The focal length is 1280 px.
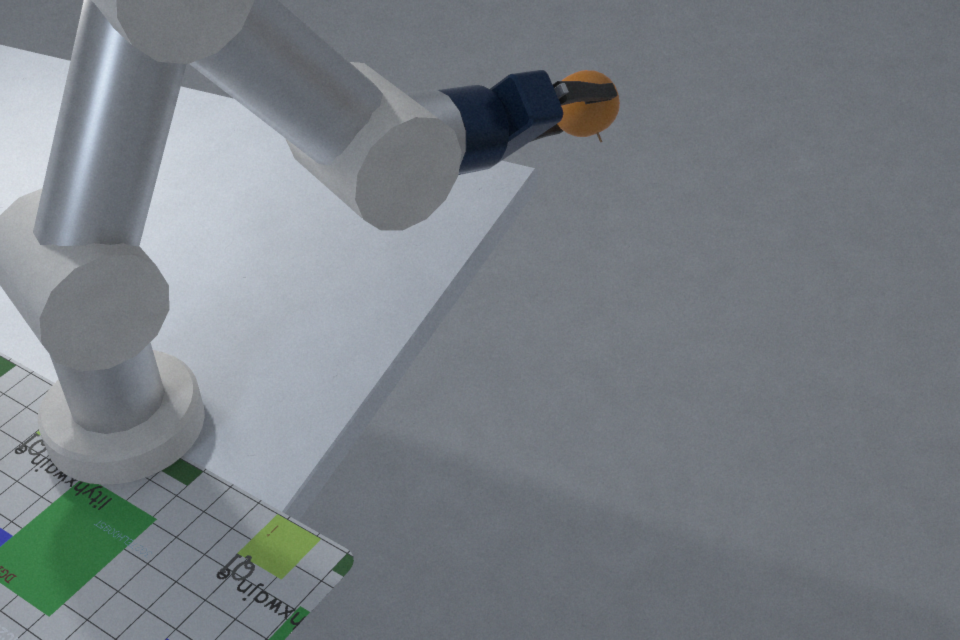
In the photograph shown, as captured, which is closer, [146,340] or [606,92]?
[146,340]

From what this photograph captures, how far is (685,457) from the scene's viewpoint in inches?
84.10

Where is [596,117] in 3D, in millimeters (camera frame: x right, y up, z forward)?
(111, 193, 1222)

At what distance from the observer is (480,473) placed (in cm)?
212.9

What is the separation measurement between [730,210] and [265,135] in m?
1.41

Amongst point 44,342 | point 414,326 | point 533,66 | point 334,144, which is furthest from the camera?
point 533,66

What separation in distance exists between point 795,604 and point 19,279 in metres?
1.33

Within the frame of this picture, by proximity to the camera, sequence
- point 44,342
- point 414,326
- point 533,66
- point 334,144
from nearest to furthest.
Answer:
point 44,342 < point 334,144 < point 414,326 < point 533,66

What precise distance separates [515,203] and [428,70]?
183.0cm

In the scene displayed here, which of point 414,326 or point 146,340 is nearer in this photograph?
point 146,340

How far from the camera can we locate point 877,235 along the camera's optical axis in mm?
2553

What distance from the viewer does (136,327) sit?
38.81 inches

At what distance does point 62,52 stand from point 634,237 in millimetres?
1600

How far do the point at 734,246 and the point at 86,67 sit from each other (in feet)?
5.99

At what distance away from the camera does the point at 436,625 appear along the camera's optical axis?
190.9 cm

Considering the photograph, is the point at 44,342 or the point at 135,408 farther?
the point at 135,408

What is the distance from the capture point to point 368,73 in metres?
1.07

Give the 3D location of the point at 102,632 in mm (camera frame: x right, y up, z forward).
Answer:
(-280, -232, 953)

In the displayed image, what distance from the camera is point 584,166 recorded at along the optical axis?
277.3 centimetres

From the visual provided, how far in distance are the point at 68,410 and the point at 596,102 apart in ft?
1.80

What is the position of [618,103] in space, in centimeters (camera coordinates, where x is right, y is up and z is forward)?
(13.3, 20.9, 123.7)

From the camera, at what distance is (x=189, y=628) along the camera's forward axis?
3.124 feet

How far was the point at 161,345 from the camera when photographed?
1.19 meters
